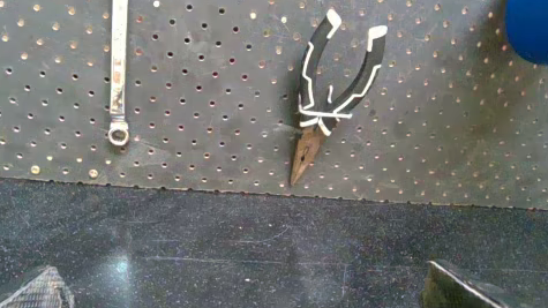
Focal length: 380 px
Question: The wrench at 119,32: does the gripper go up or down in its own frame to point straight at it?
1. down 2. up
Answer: 2

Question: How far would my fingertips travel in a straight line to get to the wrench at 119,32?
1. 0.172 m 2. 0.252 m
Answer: 2

